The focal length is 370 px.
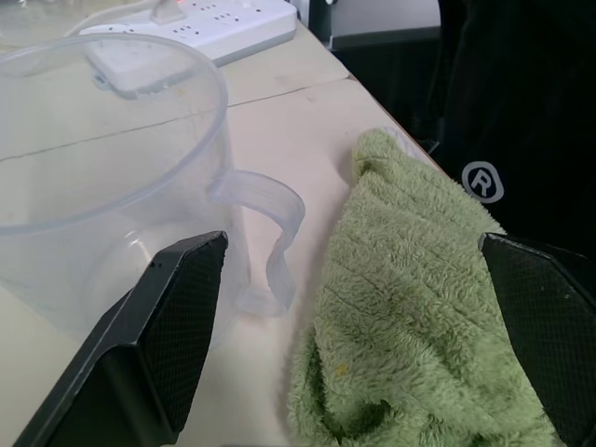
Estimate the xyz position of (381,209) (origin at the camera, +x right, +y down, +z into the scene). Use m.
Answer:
(0.041, -0.006, 0.175)

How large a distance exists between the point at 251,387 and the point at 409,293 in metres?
0.077

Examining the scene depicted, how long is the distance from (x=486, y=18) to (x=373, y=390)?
1.139 feet

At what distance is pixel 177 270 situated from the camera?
0.229 feet

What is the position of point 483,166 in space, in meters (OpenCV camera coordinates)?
(0.193, -0.058, 0.371)

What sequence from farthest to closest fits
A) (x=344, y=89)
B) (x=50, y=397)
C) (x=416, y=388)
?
(x=344, y=89)
(x=416, y=388)
(x=50, y=397)

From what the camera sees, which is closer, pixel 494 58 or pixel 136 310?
pixel 136 310

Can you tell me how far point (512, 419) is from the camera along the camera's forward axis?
12.2 cm

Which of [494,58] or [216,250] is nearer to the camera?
[216,250]

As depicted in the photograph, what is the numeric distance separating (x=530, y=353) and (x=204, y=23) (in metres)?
0.360

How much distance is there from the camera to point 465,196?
180 millimetres

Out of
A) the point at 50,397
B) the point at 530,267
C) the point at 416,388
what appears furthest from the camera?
the point at 416,388

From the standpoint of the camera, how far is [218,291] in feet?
0.309

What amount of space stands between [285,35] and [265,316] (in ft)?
0.950

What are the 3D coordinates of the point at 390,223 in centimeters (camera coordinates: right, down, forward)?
(4.2, 0.0, 16.2)

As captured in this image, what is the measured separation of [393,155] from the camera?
20.3 cm

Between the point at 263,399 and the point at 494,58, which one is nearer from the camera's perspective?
the point at 263,399

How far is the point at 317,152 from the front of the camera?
0.253m

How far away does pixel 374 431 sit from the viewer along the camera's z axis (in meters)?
0.121

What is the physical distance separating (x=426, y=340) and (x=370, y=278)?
0.030 m

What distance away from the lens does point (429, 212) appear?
0.568 ft

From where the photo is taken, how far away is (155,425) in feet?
0.203

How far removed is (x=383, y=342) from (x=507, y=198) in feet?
0.963
